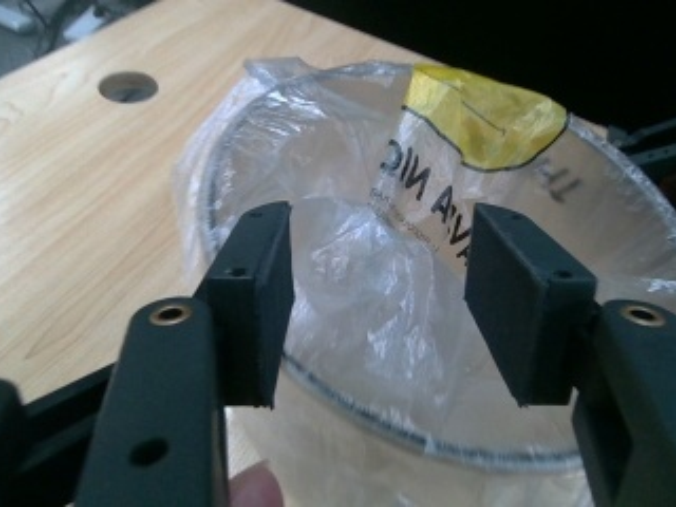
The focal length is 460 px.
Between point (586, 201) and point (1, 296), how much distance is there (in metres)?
0.317

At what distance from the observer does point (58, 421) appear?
0.225 feet

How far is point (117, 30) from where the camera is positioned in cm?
46.9

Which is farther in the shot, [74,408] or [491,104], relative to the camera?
[491,104]

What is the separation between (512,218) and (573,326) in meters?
0.030

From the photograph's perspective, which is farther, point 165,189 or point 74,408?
point 165,189

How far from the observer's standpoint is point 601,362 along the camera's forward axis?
0.230 feet

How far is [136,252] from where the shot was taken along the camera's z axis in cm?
30.7

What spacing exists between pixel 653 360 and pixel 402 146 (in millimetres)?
130

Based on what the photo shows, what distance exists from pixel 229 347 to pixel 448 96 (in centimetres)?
14.7

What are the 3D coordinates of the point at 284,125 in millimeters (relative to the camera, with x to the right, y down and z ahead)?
(-19, -46, 166)

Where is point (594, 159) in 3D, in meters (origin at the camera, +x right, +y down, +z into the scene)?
(0.107, -0.039, 0.186)

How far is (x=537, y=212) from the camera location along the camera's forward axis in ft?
0.646

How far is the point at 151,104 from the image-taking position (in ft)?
1.329

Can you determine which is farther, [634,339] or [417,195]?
[417,195]

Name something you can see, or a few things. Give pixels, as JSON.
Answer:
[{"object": "bag", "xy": [372, 263]}]

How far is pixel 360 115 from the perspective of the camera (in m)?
0.186

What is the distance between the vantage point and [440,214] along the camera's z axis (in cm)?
18.5
